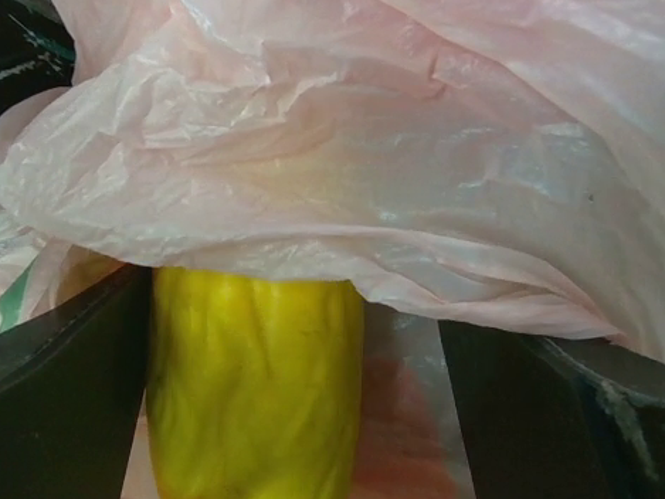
Prompt: Under 2 cm from my fingertips to the yellow fruit @ column 258, row 411?
Response: No

